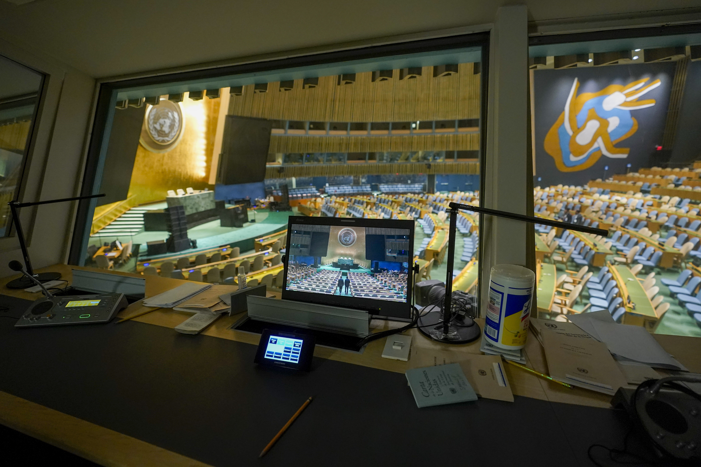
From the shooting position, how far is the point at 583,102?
293 centimetres

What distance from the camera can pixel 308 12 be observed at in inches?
59.3

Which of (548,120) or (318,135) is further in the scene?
(318,135)

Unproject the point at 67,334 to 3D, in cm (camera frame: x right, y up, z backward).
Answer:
(-113, -40, -124)

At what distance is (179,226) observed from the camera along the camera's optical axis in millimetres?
6312

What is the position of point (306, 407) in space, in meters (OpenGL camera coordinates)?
(-0.12, -0.47, -0.83)

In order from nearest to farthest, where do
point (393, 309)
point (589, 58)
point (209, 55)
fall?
point (393, 309) → point (589, 58) → point (209, 55)

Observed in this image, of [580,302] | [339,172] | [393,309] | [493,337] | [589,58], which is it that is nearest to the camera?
[493,337]

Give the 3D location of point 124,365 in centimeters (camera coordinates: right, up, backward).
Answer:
(-75, -44, -103)

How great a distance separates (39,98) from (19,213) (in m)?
0.81

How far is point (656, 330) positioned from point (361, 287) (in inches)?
147

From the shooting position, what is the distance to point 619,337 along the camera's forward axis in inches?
43.9

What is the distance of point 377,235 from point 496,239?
23.3 inches

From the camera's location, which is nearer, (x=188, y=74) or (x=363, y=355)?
(x=363, y=355)

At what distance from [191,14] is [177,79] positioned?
3.20ft

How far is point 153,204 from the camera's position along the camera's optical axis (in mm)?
5996

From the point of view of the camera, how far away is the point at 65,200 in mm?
1730

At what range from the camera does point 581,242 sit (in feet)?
17.7

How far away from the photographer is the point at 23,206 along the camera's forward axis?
1.76 metres

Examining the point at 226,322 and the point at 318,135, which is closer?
the point at 226,322

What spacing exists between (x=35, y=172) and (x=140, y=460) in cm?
250

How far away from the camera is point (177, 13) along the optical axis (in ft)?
5.05

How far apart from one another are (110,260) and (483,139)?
16.1ft
